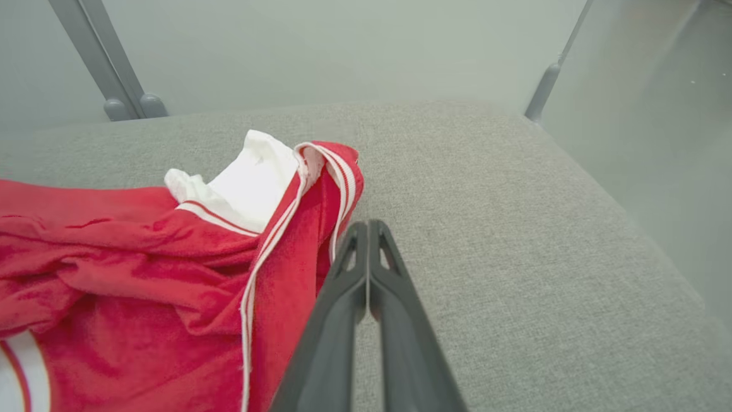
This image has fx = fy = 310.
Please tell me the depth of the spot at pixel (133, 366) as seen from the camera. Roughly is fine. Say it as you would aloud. one hundred fifty-two millimetres
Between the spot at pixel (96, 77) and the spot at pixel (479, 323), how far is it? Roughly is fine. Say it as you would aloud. seven hundred twenty-eight millimetres
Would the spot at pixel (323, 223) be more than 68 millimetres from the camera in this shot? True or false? true
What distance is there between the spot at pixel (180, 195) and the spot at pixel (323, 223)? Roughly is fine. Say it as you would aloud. ninety-nine millimetres
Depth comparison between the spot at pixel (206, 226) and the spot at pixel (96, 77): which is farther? the spot at pixel (96, 77)
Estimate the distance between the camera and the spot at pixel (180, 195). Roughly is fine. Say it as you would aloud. one hundred ninety-two millimetres
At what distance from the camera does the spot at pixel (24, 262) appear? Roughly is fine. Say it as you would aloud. one hundred forty-three millimetres
